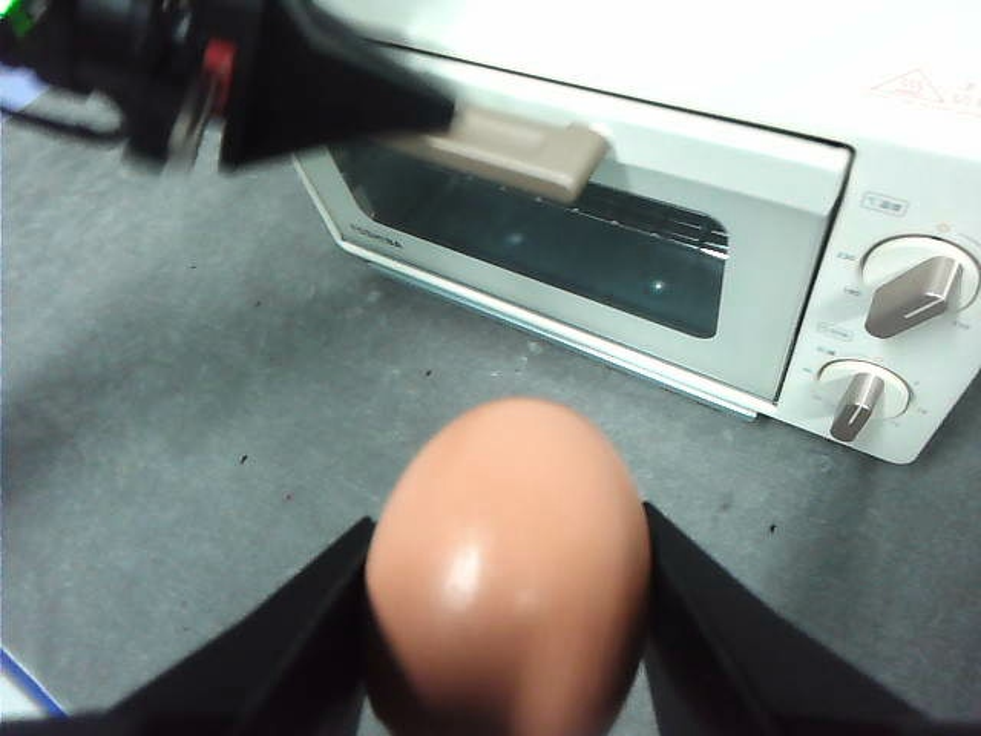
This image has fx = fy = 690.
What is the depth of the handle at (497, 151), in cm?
26.4
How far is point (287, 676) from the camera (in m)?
0.073
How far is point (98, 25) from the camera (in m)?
0.223
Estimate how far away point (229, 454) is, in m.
0.424
